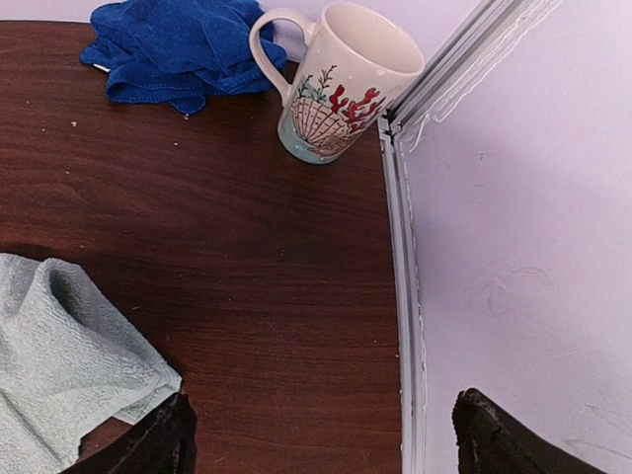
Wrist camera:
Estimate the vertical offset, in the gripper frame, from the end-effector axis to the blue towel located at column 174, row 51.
0.140 m up
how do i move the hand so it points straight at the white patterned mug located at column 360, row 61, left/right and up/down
0.025 m right; 0.113 m up
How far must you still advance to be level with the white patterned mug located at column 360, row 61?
0.177 m
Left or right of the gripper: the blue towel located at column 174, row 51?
left
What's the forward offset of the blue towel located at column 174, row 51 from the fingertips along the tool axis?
0.244 m
